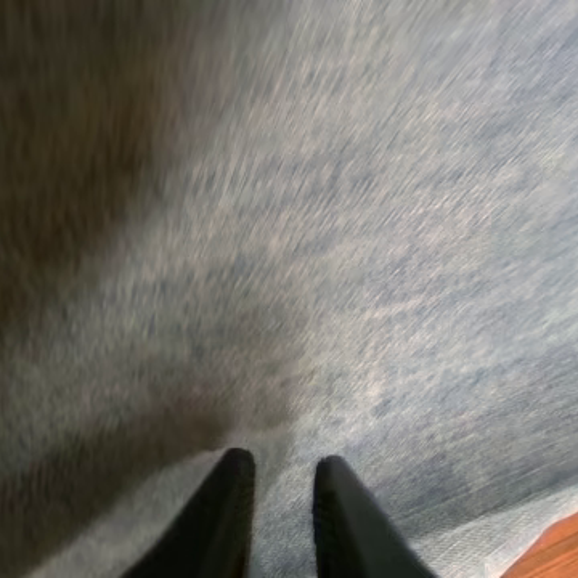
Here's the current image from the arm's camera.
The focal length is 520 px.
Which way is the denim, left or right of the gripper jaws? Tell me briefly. Right for the denim.
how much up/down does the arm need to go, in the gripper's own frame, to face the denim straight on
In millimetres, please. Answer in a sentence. Shift 35 mm up to line up.
